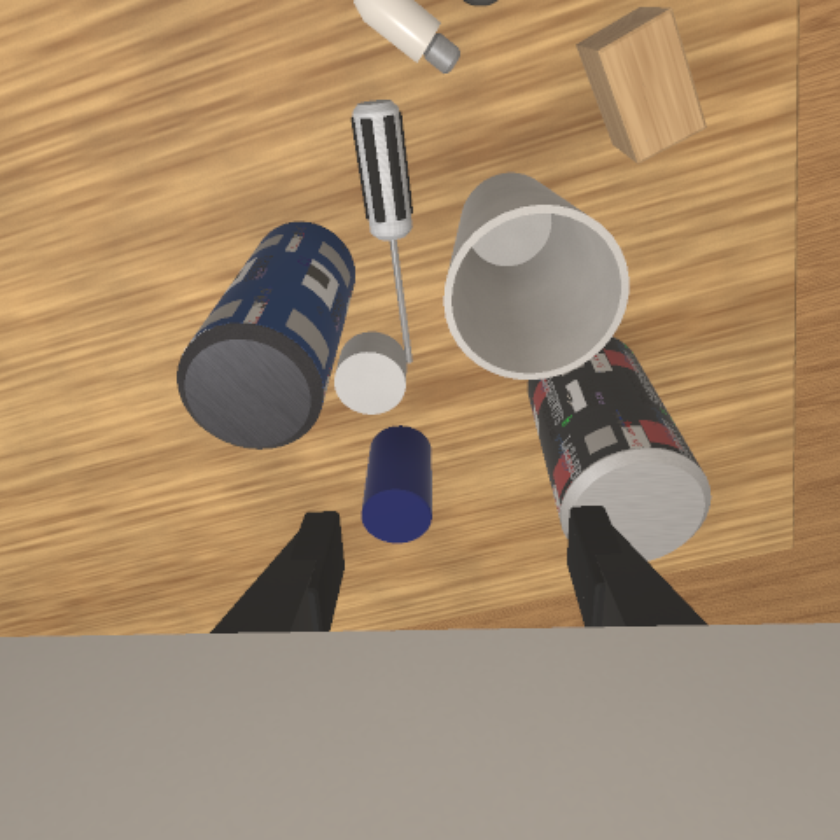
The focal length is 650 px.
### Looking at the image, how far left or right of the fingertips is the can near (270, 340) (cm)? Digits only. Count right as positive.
-6.2

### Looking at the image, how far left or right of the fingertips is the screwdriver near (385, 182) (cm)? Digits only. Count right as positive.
-3.0

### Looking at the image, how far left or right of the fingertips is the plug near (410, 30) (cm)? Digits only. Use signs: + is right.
-1.7

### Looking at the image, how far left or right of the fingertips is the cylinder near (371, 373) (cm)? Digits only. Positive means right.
-4.2

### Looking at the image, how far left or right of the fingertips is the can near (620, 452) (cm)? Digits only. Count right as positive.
+7.1

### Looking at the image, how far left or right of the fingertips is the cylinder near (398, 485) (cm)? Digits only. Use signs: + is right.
-2.7

